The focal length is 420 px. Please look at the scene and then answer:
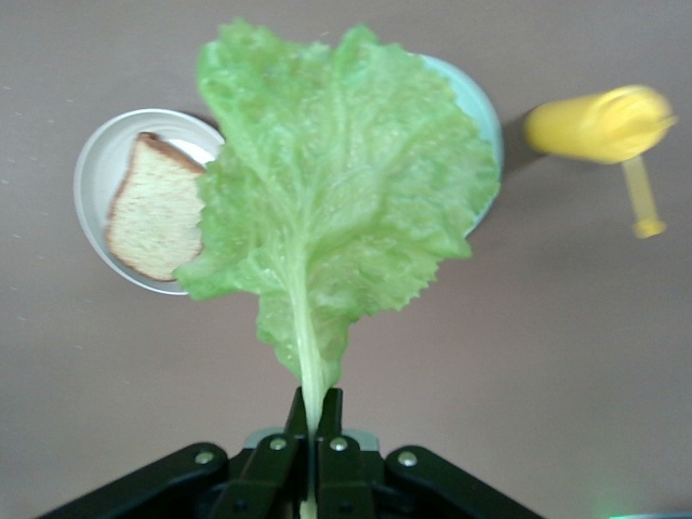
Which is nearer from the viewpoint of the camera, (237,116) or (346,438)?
(346,438)

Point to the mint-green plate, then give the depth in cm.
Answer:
(479, 107), 38.7 cm

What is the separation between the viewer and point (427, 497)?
0.315ft

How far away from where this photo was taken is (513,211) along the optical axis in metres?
0.435

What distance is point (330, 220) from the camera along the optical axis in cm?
15.4

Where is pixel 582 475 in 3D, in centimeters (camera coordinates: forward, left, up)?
(52.7, -29.7, -27.2)

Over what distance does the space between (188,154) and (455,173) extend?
13.79 inches

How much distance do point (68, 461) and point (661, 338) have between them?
0.789 meters

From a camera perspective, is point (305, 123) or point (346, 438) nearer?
point (346, 438)

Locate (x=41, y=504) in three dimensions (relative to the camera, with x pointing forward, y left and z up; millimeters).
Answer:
(625, 461, -365)

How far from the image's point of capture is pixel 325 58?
156 mm

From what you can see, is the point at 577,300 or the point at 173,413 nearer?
the point at 577,300

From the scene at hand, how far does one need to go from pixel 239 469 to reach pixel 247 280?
7.2cm

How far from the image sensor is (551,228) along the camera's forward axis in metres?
0.437

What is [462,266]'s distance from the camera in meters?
0.458

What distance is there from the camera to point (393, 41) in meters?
0.396

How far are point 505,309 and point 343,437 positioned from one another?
39.1 cm

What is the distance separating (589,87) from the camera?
39.1cm
